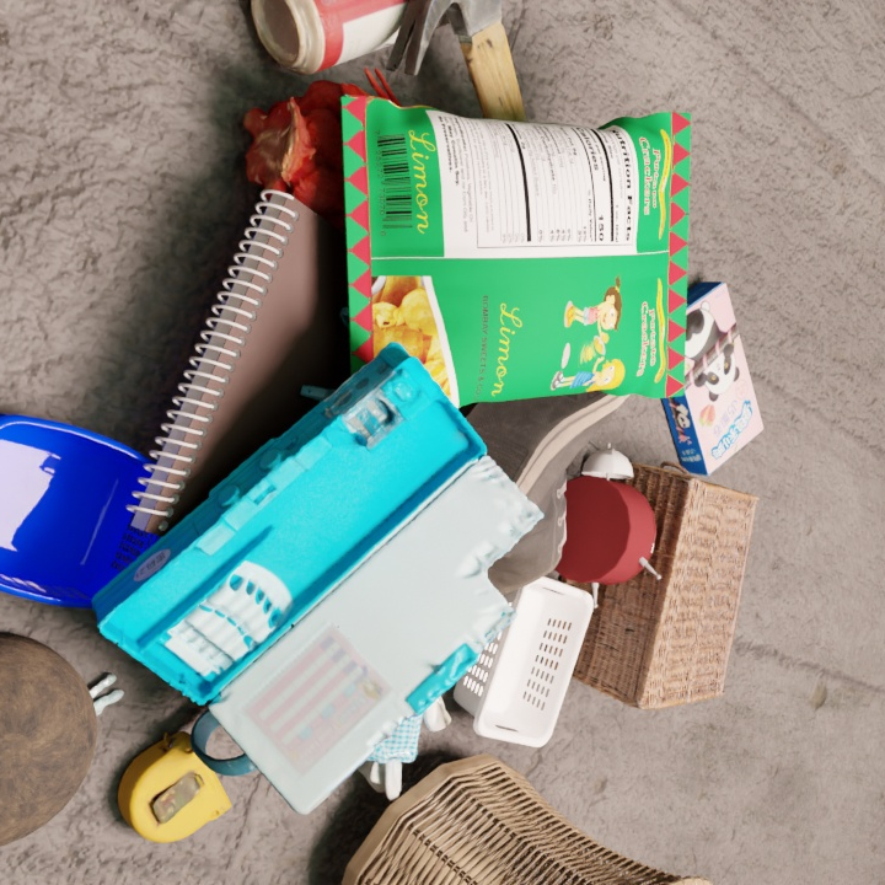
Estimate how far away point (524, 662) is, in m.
0.87
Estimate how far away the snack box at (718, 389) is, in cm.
101.3
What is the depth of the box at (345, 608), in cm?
66.3
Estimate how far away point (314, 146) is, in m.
0.66
